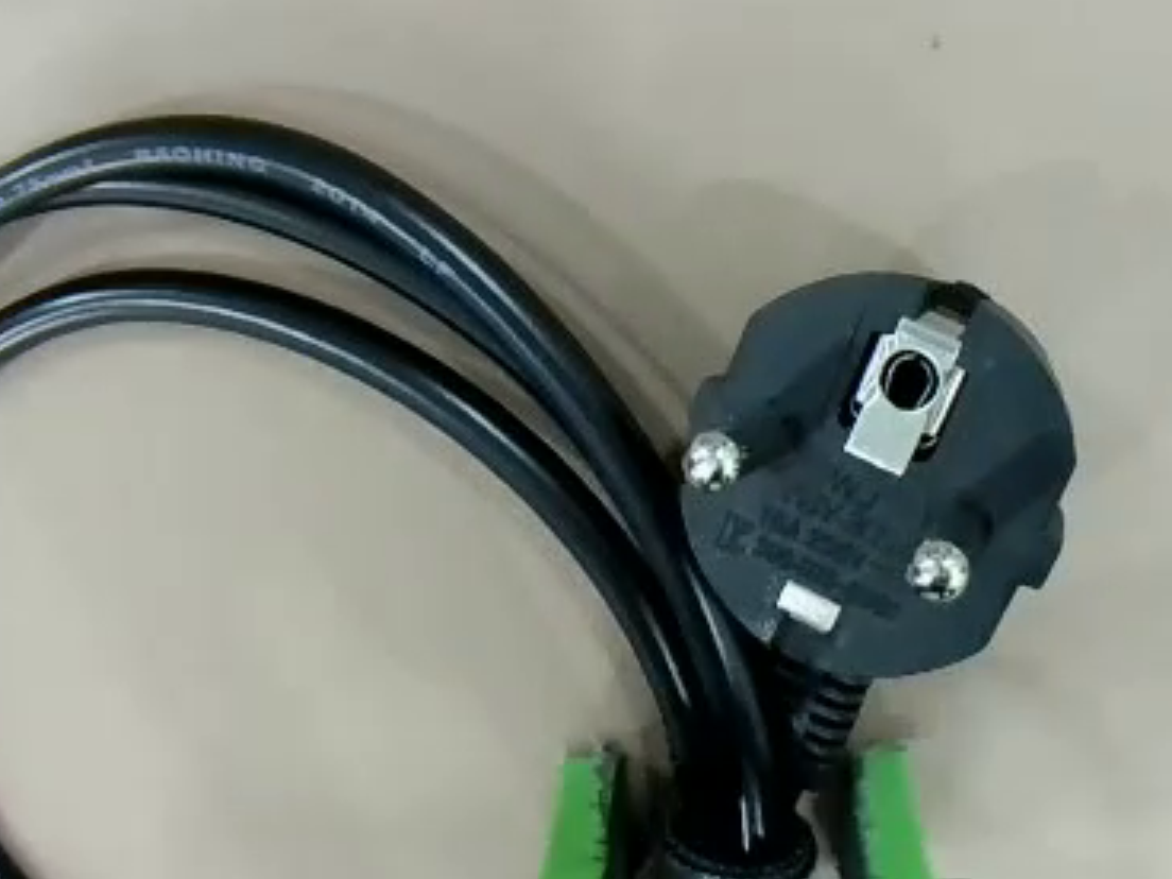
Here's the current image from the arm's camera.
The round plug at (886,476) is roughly 3.5 centimetres across.
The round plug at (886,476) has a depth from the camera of 10.2 centimetres.
